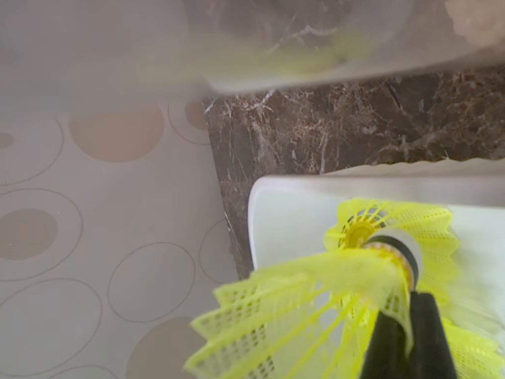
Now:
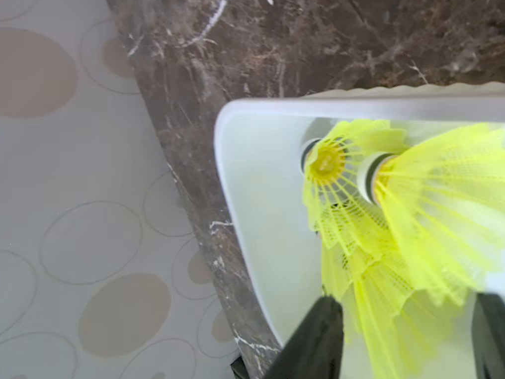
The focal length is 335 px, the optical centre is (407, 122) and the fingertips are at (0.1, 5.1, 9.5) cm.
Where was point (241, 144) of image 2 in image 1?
[275, 216]
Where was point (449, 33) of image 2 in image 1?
[483, 129]
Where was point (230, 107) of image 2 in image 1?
[261, 183]
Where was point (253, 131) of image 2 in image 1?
[286, 204]
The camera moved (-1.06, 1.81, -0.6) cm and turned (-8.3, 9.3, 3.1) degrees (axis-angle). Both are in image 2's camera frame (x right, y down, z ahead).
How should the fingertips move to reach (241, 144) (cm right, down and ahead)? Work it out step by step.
Same point in image 1: (275, 216)
Lens distortion: small, but non-square pixels can throw off triangulation
Estimated depth ≈ 18.8 cm
Right of the camera = (x - centre x) × depth / focal length = (241 - 407) × 18.8 / 335 = -9.3 cm
Down from the camera = (y - centre y) × depth / focal length = (144 - 122) × 18.8 / 335 = 1.2 cm
From the fingertips = (right, down, depth) - fingertips = (-9.3, 1.2, 18.8) - (0.1, 5.1, 9.5) = (-9.4, -3.9, 9.3) cm
If I closed now, would that point be between the fingertips? no
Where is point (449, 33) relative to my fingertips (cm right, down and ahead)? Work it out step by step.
Same point in image 1: (483, 129)
Lens distortion: small, but non-square pixels can throw off triangulation
Estimated depth ≈ 15.1 cm
Right of the camera ≈ 1.9 cm
Down from the camera ≈ -3.7 cm
From the fingertips = (right, down, depth) - fingertips = (1.9, -3.7, 15.1) - (0.1, 5.1, 9.5) = (1.8, -8.8, 5.6) cm
If I closed now, would that point be between the fingertips? no
